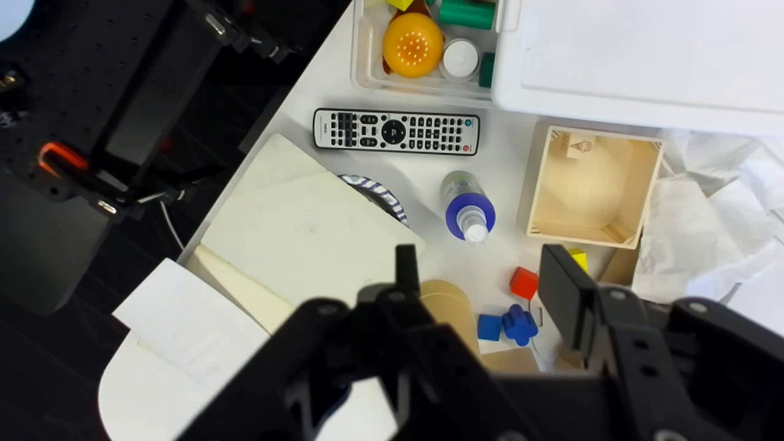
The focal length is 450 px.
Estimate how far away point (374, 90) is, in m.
0.56
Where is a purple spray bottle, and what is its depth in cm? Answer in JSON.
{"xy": [470, 208], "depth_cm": 45.6}
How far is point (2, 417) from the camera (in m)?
1.49
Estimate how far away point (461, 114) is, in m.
0.55
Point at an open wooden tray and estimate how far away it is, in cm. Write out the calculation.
Pixel: (591, 184)
Edge pixels: (587, 242), (602, 132)
Size in pixels = √((602 - 587)² + (242 - 132)²) = 111 px
Actual size ≈ 14.1 cm
Distance from the camera = focal length × actual size / size in pixels = 450 × 14.1 / 111 = 57.2 cm
